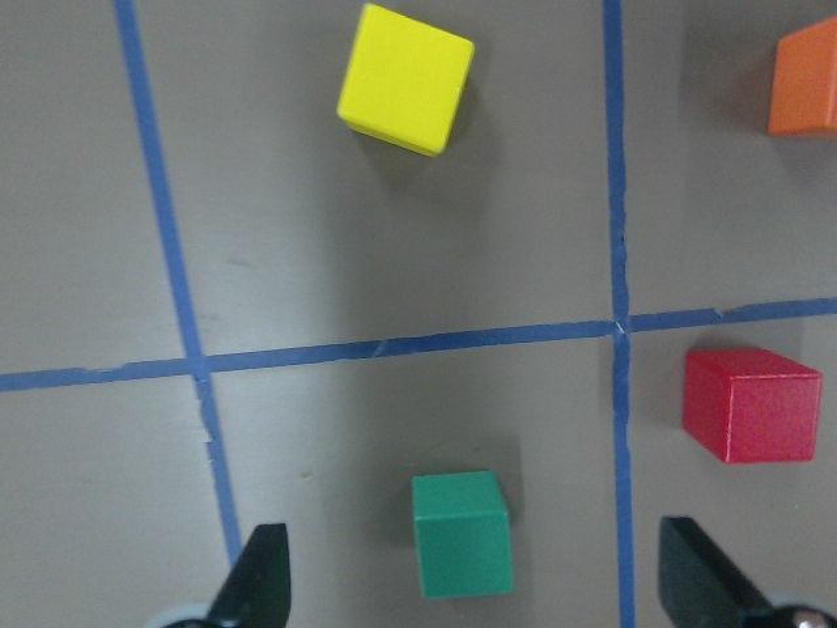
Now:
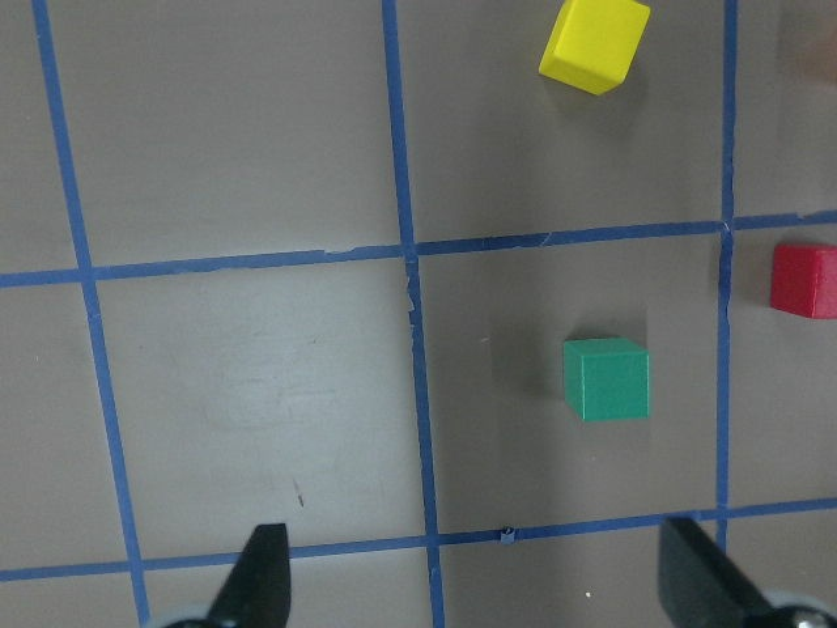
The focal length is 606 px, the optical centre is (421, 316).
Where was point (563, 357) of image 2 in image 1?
[411, 497]
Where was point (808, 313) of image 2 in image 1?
[723, 453]
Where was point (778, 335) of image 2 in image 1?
[697, 462]
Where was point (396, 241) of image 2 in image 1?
[180, 354]
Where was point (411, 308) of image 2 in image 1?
[207, 438]
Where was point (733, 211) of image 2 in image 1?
[627, 307]
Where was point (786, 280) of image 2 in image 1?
[700, 399]
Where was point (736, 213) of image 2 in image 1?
[633, 311]
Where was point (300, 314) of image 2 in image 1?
[60, 450]
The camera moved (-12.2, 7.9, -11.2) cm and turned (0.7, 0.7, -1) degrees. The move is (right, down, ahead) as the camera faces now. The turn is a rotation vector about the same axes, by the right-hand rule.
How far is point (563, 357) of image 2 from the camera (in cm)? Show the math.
In image 1: (411, 497)
Lens distortion: small
With the camera's turn undone = (411, 497) rotated by (-0.7, -0.7, 1) degrees = (400, 505)
Shift in x = 400 - 563 = -163 px
Pixels from centre = 400 - 421 = -21 px
Depth = (focal length · move right - pixels from centre · move ahead) / shift = (606 · (-12.2) - (-21) · (-11.2)) / (-163) = (-7393.2 - 235.2) / (-163) = -7628.4 / (-163) = 46.8 cm
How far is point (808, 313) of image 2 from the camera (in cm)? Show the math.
In image 1: (723, 453)
Lens distortion: small
With the camera's turn undone = (723, 453) rotated by (-0.7, -0.7, 1) degrees = (712, 465)
Shift in y = 465 - 313 = 152 px
Pixels from centre = 465 - 316 = 149 px
Depth = (focal length · move down - pixels from centre · move ahead) / shift = (606 · 7.9 - 149 · (-11.2)) / 152 = (4787.4 - (-1668.8)) / 152 = 6456.2 / 152 = 42.5 cm
